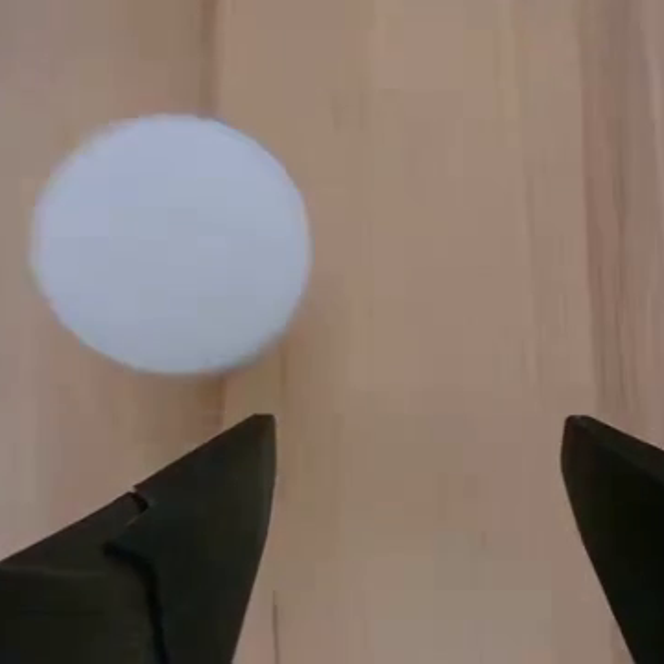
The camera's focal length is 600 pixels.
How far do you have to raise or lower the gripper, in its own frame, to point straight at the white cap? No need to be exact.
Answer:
Up 35 millimeters.
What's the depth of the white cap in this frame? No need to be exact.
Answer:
98 millimeters.
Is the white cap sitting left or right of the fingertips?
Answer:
Left.
